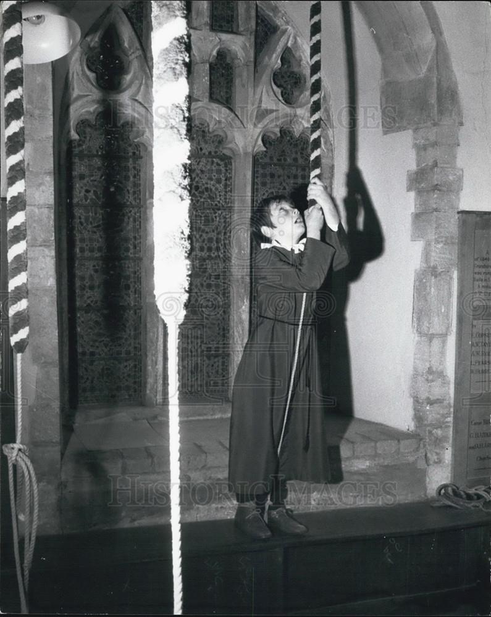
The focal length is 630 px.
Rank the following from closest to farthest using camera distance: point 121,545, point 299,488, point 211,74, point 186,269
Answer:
1. point 186,269
2. point 121,545
3. point 299,488
4. point 211,74

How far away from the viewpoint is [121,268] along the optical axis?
430 centimetres

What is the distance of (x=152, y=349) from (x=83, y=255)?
0.78 m

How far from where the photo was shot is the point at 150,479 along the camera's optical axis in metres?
3.40

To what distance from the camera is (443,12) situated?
3754 millimetres

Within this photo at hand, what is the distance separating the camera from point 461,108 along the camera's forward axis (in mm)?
3861

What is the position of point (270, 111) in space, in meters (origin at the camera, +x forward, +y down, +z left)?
(4.43, -1.38, -0.17)

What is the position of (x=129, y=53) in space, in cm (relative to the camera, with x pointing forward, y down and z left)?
(414, -167, 76)

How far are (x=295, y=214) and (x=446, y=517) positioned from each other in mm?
1903

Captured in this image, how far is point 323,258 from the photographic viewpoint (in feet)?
9.54

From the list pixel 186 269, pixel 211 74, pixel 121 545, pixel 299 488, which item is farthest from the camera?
pixel 211 74

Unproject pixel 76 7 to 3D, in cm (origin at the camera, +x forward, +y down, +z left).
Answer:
(396, -189, 106)

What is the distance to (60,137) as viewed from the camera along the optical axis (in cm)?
406

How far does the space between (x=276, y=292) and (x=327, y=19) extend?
227 cm

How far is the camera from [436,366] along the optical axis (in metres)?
3.92

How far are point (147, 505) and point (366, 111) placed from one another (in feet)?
9.42

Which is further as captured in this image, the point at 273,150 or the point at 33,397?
the point at 273,150

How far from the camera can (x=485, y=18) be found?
381 cm

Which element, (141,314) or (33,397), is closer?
(33,397)

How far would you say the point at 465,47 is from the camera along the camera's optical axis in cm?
383

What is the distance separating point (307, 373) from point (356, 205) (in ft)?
5.45

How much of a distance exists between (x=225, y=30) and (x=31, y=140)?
70.4 inches

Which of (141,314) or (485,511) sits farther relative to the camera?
(141,314)
